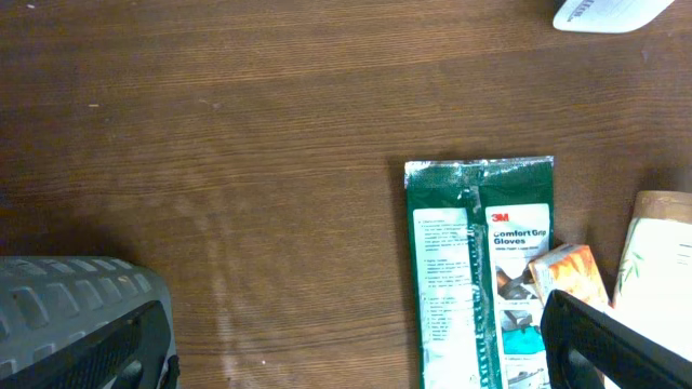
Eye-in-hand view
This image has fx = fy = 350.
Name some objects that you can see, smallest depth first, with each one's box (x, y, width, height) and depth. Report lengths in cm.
1. gray plastic basket: [0, 257, 172, 122]; 20.3 cm
2. small orange packet: [529, 244, 80, 63]; 30.0 cm
3. green glove package: [404, 157, 150, 232]; 32.7 cm

